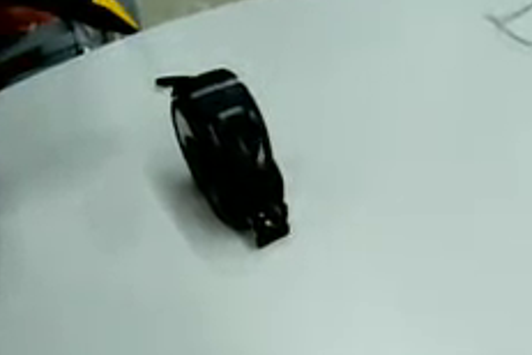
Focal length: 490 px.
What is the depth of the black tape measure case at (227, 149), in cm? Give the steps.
Real size ≈ 11.2 cm
Endpoints: (201, 74), (262, 246)
Size in pixels = √((262 − 201)² + (246 − 74)²) = 182 px
Distance = focal length × real size / size in pixels = 490 × 11.2 / 182 = 30.2 cm
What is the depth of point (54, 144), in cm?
41.5
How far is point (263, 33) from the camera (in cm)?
56.0
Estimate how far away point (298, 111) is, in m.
0.415
